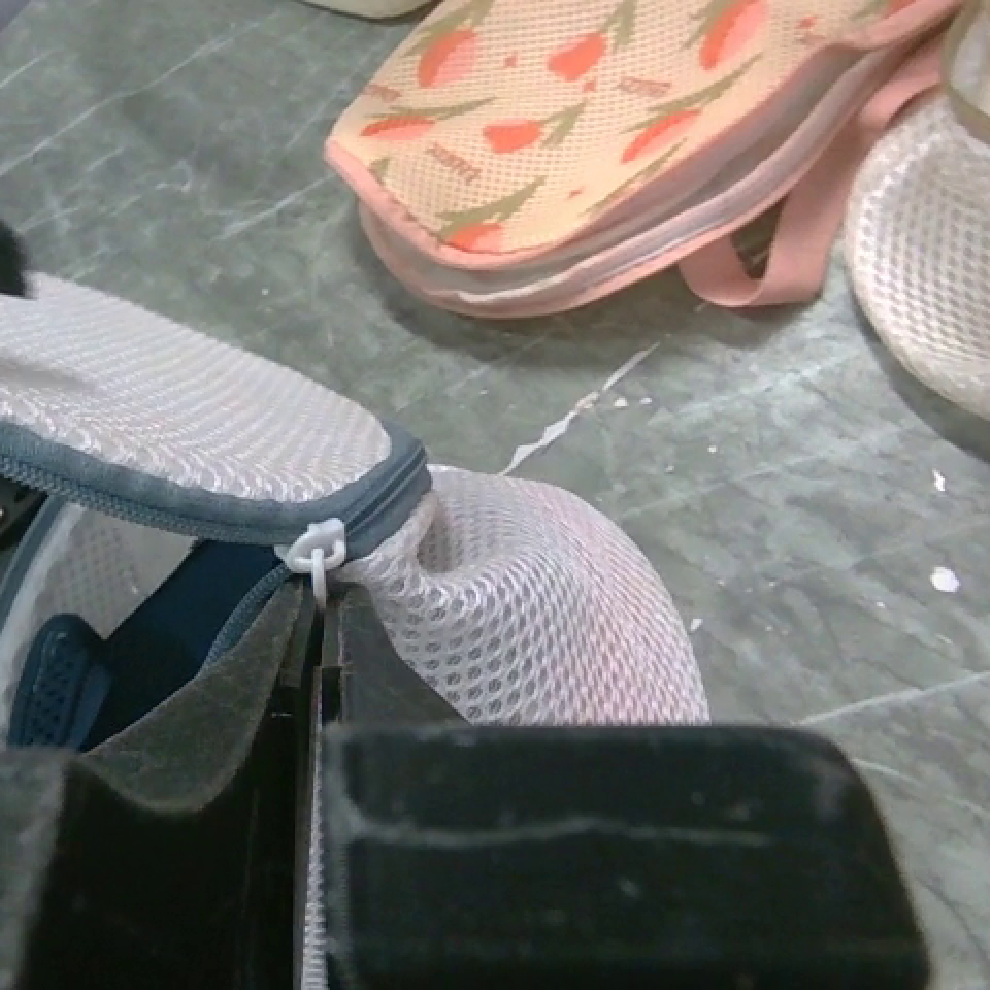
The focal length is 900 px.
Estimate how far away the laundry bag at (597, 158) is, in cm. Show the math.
Real size ≈ 18.8 cm
Endpoints: (328, 158), (861, 158)
Size in the image = 861 - 328 = 533 px
Depth = focal length · real size / size in the image = 900 · 18.8 / 533 = 31.7 cm
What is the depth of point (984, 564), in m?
0.25
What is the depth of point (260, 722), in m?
0.09
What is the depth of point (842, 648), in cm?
25.8
